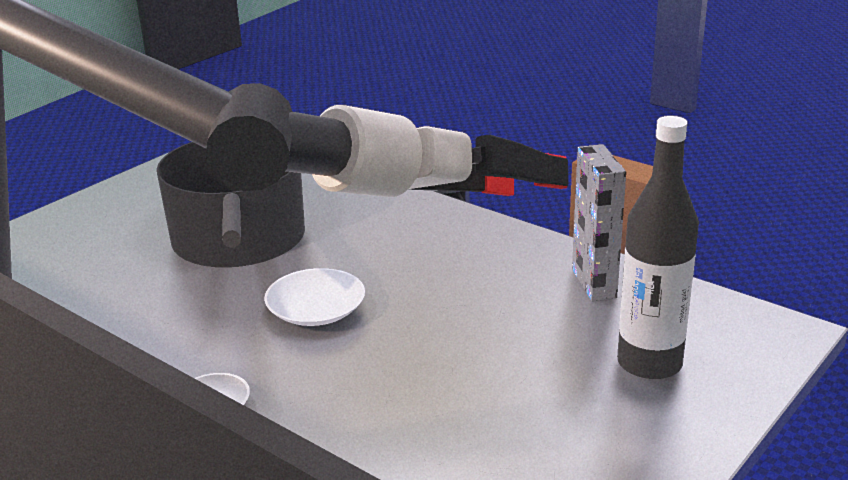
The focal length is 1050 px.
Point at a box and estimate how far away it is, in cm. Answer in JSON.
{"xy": [598, 221], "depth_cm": 128.7}
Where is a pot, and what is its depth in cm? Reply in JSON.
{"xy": [202, 213], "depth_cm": 140.6}
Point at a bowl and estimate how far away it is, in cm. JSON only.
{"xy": [314, 296], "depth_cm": 136.6}
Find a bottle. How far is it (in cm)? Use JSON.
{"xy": [659, 263], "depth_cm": 112.4}
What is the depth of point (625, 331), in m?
1.19
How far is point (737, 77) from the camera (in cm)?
424.0
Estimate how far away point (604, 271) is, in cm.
132.4
